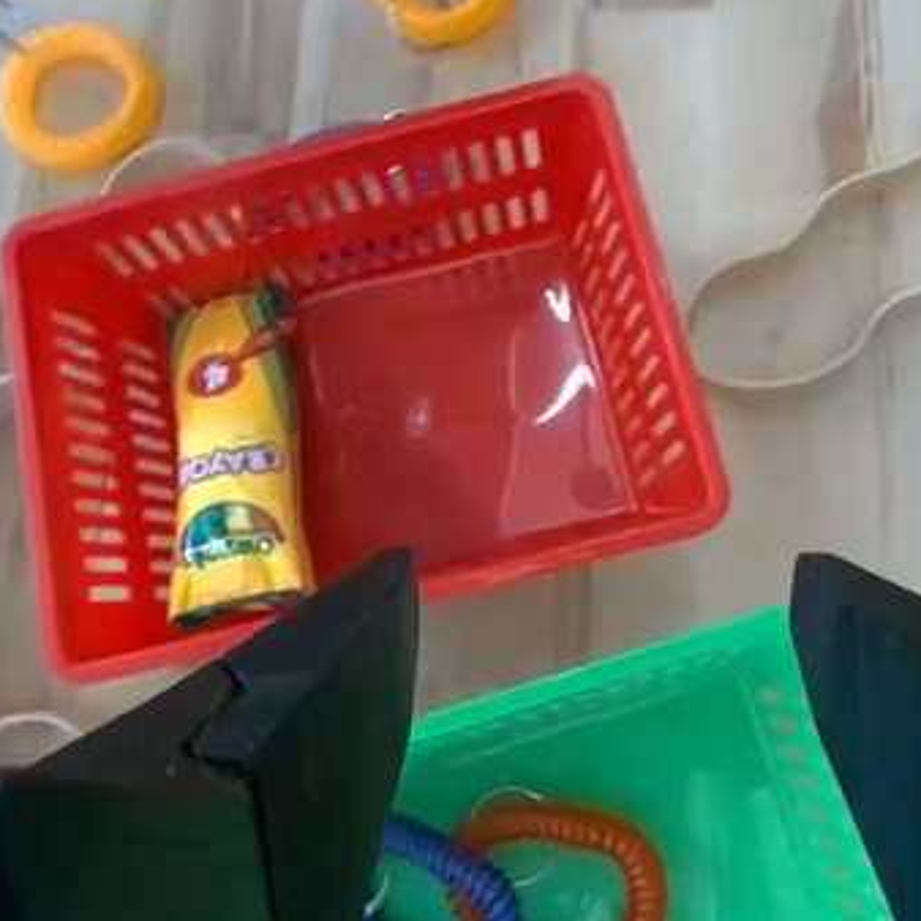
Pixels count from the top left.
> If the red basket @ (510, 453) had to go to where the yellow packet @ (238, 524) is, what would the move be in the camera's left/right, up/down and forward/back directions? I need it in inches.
2.5 in to the left; 0.6 in down; 1.6 in back
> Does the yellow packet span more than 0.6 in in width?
yep
